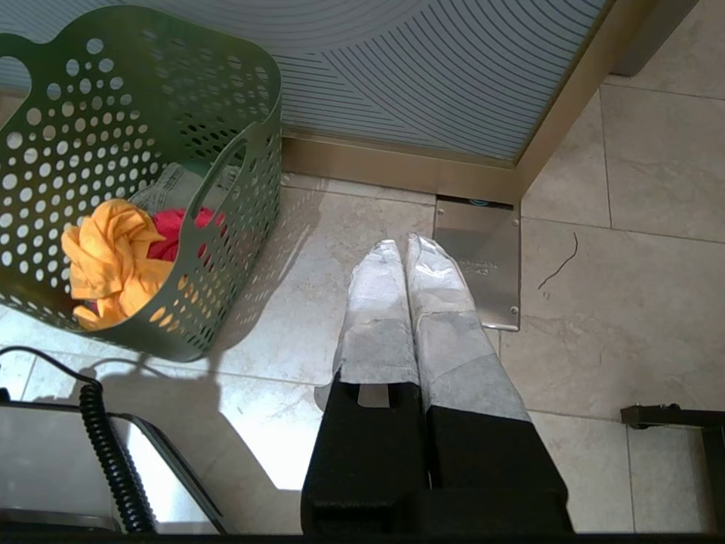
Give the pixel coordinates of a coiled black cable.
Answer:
(104, 446)

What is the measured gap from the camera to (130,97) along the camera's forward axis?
2.335 feet

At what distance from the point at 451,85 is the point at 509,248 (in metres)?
0.329

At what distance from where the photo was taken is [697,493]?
729mm

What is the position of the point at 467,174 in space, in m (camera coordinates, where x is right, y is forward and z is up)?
(0.181, 0.830, 0.167)

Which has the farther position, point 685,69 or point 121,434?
point 685,69

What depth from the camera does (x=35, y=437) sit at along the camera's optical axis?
468 mm

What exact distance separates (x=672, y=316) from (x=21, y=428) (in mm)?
953

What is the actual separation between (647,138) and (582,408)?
57.0 cm

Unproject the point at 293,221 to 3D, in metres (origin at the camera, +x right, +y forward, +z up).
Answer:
(-0.122, 0.865, 0.091)

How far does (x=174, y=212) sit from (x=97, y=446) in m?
0.377

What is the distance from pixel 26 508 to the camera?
0.452 m

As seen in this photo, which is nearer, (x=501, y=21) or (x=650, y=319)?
(x=501, y=21)

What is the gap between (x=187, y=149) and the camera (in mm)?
833

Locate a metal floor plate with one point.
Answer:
(481, 257)

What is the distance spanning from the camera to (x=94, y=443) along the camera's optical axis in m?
0.455

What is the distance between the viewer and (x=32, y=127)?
581 millimetres

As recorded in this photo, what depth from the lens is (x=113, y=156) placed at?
2.400 feet

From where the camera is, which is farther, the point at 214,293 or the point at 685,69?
the point at 685,69
